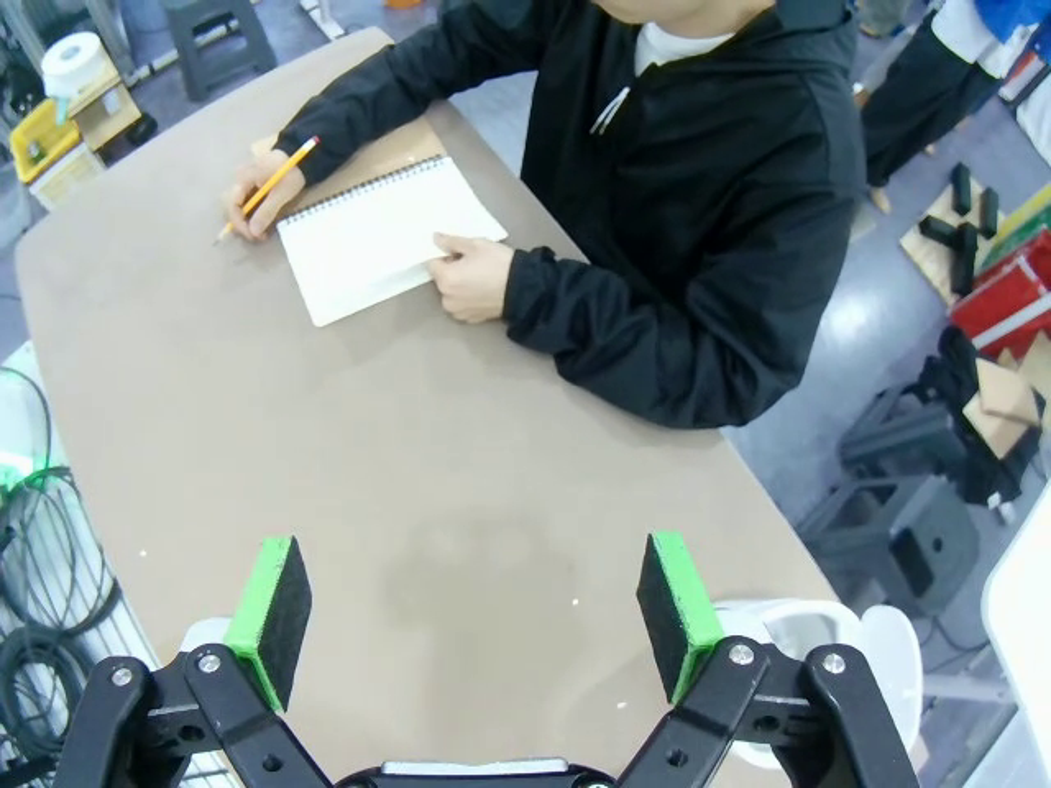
In this picture, how far from the camera is the pencil at <307, 146>? Round it. 22 inches
Give me a length estimate for the paper at <358, 247>. Round it. 8 inches
Estimate depth: the paper at <358, 247>. Round it. 24 inches
